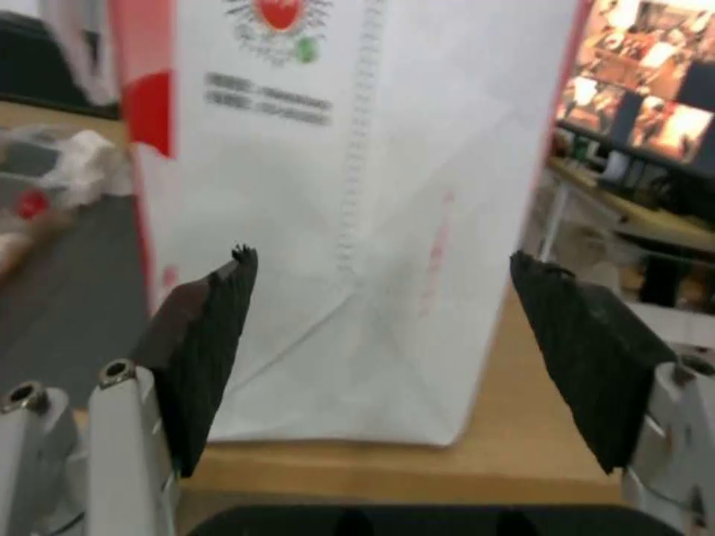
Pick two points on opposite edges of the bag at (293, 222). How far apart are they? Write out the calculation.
Physical size: about 21.3 cm
Edges: (143, 222), (521, 222)
Apparent size = 521 - 143 = 378 px
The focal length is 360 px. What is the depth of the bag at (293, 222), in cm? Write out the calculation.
Depth = focal length * physical size / apparent size = 360 * 21.3 / 378 = 20.3 cm
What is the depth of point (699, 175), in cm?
102.2
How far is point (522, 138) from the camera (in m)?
0.199
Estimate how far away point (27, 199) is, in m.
0.375
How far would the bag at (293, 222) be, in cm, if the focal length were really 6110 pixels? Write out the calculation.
Depth = focal length * physical size / apparent size = 6110 * 21.3 / 378 = 344.3 cm
